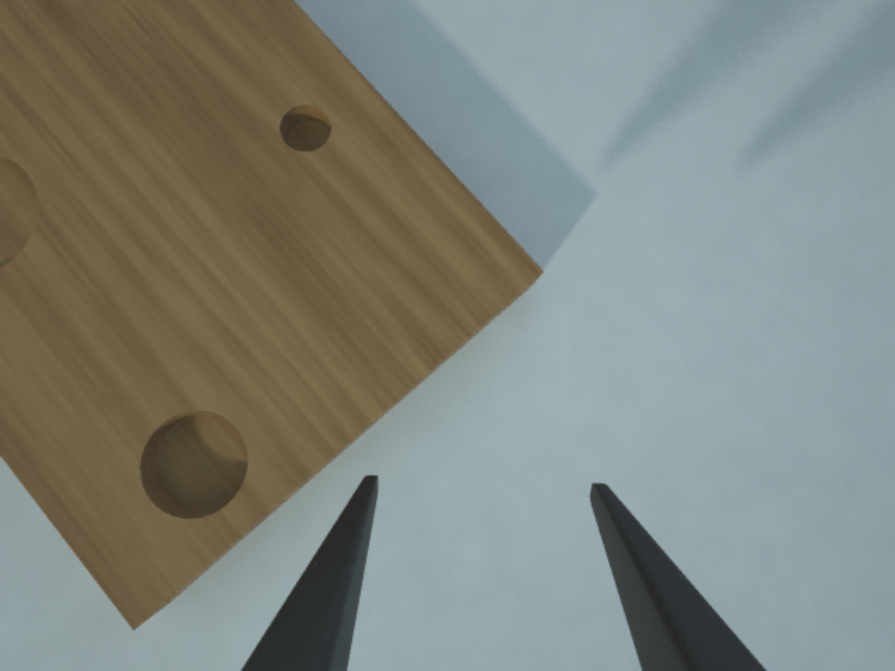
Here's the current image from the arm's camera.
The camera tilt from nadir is 9 degrees.
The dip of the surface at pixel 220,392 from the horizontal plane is 0 degrees.
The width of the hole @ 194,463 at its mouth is 30 millimetres.
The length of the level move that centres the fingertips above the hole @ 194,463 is 79 millimetres.
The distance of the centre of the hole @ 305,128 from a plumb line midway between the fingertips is 119 millimetres.
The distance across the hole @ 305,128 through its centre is 17 millimetres.
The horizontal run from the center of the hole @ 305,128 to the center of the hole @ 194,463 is 109 millimetres.
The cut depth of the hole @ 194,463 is 9 millimetres.
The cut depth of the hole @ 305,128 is 8 millimetres.
